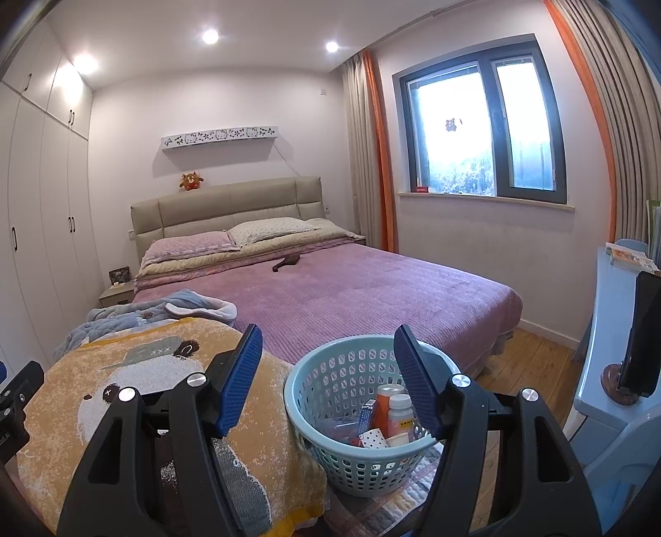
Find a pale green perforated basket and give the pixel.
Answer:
[331, 417]

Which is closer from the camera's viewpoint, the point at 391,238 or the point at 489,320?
the point at 489,320

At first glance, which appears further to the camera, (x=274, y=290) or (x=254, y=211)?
(x=254, y=211)

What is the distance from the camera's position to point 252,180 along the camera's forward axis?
235.3 cm

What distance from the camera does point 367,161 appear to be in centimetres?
246.1

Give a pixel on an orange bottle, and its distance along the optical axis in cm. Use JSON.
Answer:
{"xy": [386, 403], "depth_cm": 40.5}

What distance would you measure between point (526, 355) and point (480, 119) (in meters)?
1.733

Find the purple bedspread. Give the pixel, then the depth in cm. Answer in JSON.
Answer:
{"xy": [372, 298], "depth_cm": 104.7}

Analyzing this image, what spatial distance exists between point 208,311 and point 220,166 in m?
1.930

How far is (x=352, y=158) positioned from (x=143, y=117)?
91.95 inches

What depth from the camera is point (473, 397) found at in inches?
2.62

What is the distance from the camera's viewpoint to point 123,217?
1778 millimetres

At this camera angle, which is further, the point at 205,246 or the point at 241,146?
the point at 241,146

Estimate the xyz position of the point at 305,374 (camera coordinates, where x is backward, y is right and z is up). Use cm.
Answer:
(-39.6, -4.1, -17.6)

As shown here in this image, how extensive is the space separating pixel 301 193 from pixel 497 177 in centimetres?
180.6

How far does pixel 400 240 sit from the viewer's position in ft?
8.050

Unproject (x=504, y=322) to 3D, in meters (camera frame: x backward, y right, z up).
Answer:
(-0.974, 0.815, -0.255)

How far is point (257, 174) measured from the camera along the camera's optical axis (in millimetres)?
2366

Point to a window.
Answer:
[479,124]

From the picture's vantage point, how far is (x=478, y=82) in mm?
1359

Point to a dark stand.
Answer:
(643,343)

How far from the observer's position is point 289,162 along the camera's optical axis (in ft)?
8.185

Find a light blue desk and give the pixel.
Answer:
(607, 351)
